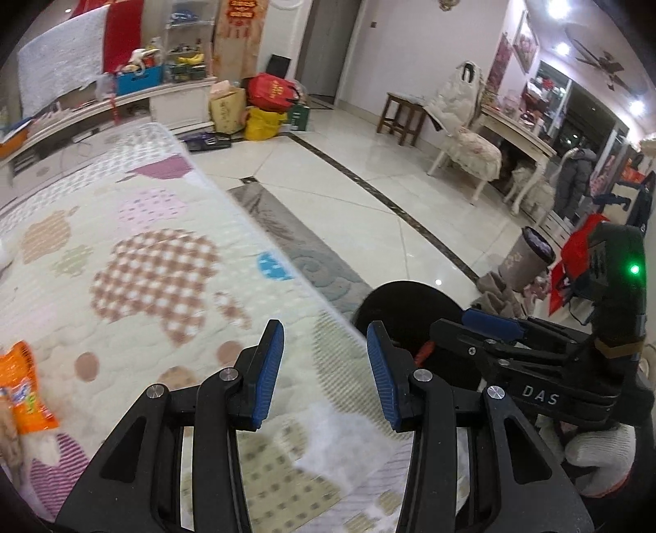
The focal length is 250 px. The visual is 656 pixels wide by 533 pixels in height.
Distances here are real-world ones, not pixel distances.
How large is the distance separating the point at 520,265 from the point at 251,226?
141.6cm

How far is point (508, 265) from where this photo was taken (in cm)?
116.9

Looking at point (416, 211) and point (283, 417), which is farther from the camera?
point (416, 211)

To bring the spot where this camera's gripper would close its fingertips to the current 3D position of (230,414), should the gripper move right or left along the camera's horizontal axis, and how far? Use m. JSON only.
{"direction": "left", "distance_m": 0.028}

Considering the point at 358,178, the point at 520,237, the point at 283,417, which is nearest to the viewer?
the point at 283,417

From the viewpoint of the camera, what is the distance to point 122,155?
1.074 ft

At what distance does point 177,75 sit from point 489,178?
2.299m

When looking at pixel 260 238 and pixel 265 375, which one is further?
pixel 260 238

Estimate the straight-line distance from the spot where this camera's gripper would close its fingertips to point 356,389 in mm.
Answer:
68

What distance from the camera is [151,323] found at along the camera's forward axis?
0.162 metres

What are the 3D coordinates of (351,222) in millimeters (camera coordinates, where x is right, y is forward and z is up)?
(129, 1186, 222)

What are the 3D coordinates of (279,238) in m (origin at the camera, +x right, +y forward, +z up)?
(-0.180, 1.003, 0.122)

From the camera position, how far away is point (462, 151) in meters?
1.606

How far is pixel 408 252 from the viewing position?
1.138 metres

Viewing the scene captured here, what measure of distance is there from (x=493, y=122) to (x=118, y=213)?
9.346 feet

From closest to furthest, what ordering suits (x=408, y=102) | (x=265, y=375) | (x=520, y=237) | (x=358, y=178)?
1. (x=265, y=375)
2. (x=520, y=237)
3. (x=358, y=178)
4. (x=408, y=102)

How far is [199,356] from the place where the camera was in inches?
6.20

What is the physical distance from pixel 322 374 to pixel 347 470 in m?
0.073

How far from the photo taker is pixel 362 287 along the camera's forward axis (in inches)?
36.71

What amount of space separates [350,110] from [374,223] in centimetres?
253.0

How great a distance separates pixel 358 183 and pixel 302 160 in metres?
0.404

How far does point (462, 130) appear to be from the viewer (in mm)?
1577

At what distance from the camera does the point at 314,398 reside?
0.515 ft

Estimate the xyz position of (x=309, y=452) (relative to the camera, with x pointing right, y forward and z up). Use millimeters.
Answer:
(-9, 131, -117)

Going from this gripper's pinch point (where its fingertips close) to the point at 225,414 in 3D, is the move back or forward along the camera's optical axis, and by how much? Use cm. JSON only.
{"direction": "back", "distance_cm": 7.1}

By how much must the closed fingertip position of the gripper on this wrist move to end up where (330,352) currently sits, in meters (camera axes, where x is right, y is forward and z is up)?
(0.005, 0.053, -0.028)

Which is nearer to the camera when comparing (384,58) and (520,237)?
(520,237)
